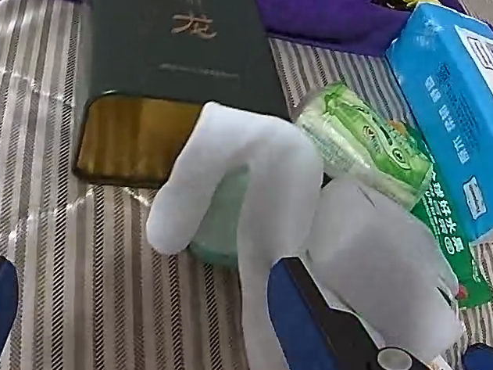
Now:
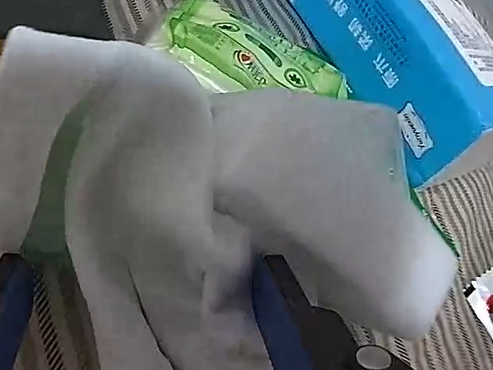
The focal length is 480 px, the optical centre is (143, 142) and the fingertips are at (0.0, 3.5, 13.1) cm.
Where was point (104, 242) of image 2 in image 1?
[257, 247]
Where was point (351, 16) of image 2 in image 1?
[442, 103]
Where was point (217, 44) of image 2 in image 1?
[354, 118]
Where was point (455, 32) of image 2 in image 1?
out of view
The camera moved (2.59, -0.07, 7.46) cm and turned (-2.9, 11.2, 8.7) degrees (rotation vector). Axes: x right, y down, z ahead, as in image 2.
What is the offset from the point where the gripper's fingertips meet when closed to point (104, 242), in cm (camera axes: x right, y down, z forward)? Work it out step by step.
Match in image 1: (257, 247)
Lens distortion: too large to triangulate
Depth by eye ≈ 11.2 cm
Right of the camera = (x - centre x) · depth / focal length = (104 - 143) · 11.2 / 480 = -0.9 cm
Down from the camera = (y - centre y) · depth / focal length = (242 - 142) · 11.2 / 480 = 2.3 cm
Offset = (right, down, depth) - fingertips = (-0.9, 2.3, 11.2) - (0.0, 3.5, 13.1) = (-0.9, -1.2, -1.9) cm
Between the fingers? maybe
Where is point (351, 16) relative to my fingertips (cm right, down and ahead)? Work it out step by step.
Match in image 1: (442, 103)
Lens distortion: too large to triangulate
Depth by eye ≈ 21.8 cm
Right of the camera ≈ 10.4 cm
Down from the camera ≈ -6.3 cm
Offset = (right, down, depth) - fingertips = (10.4, -6.3, 21.8) - (0.0, 3.5, 13.1) = (10.4, -9.8, 8.7) cm
Between the fingers? no
